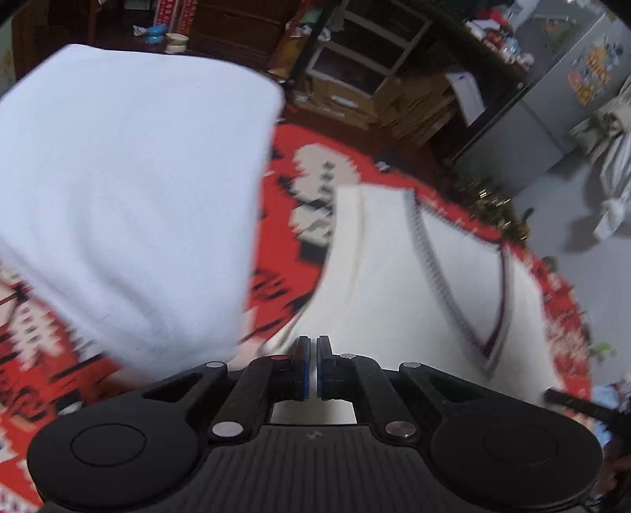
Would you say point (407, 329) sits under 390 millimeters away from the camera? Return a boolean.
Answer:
true
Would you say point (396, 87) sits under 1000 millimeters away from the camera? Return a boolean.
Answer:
false
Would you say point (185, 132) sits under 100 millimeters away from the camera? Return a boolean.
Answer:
false
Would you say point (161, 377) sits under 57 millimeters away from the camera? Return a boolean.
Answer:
false
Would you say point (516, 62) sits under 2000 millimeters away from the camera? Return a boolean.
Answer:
true
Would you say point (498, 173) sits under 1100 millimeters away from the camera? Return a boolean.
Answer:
false
